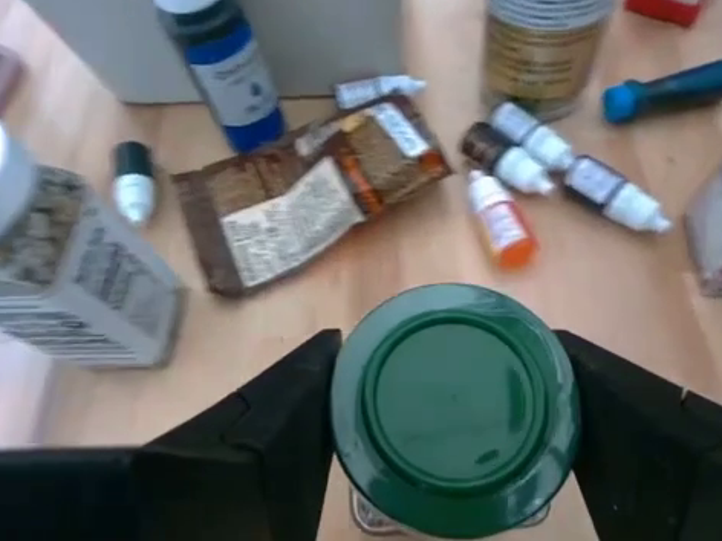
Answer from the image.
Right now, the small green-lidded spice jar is 1.3 inches from the gripper tips.
